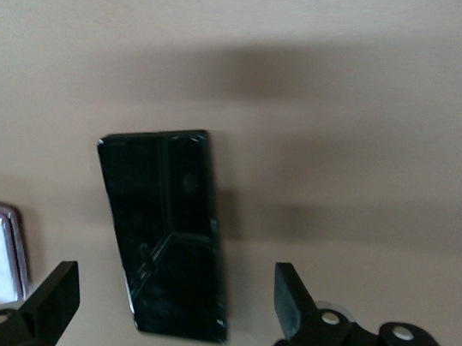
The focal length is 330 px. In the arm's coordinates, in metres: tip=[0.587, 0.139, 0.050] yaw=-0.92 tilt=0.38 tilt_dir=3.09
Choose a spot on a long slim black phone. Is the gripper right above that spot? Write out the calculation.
Long slim black phone: at (165, 230)
Going straight down, the gripper lands at: (200, 217)
Offset right in the image ≈ -0.022 m
Offset up in the image ≈ -0.013 m
Image right, in the arm's axes = (cos(yaw), sin(yaw)) = (cos(-0.92), sin(-0.92)) = (0.606, -0.796)
Image up, in the arm's axes = (-sin(yaw), cos(yaw)) = (0.796, 0.606)
Move = offset right × image right + offset up × image up = -0.022 × (0.606, -0.796) + (-0.013) × (0.796, 0.606) = (-0.024, 0.010) m
Goal = tip + move = (0.587, 0.139) + (-0.024, 0.010) = (0.563, 0.149) m
Distance to move = √((-0.024)² + 0.010²) = 0.026 m
Lined up (within 0.02 m)? 0.026 ≥ 0.02, so no
